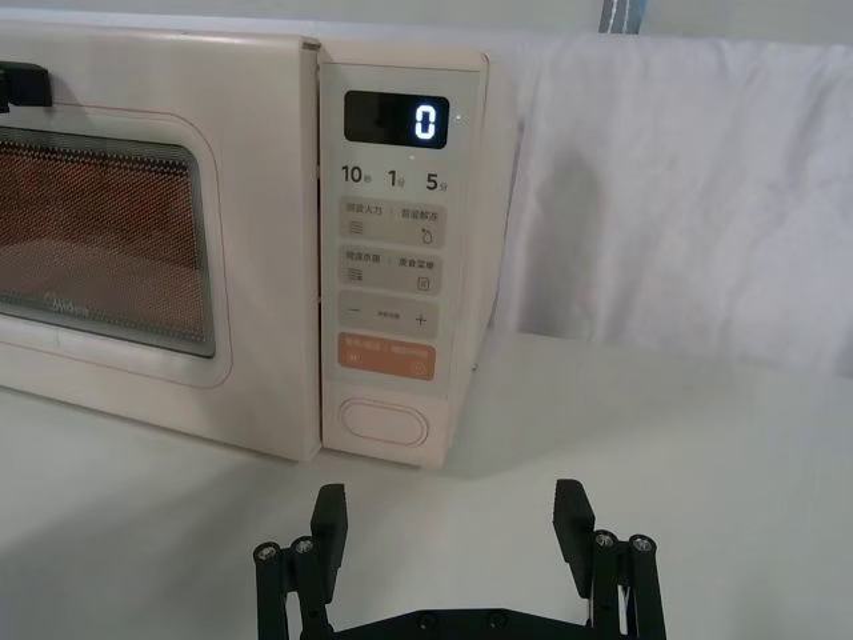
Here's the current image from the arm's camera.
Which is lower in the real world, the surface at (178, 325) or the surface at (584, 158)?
The surface at (178, 325)

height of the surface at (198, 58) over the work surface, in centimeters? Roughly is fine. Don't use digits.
Twenty-four centimetres

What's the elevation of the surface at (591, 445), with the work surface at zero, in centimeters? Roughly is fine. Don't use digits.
Zero centimetres

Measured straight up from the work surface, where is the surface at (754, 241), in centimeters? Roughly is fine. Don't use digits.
Eleven centimetres

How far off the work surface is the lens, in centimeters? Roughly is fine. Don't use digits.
Twenty-four centimetres

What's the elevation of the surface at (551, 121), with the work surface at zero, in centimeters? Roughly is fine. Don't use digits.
Twenty-one centimetres

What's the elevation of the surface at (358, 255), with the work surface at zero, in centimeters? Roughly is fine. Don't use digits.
Fifteen centimetres

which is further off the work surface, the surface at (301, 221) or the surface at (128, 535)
The surface at (301, 221)

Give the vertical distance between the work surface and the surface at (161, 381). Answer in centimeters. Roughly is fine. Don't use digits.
Four centimetres

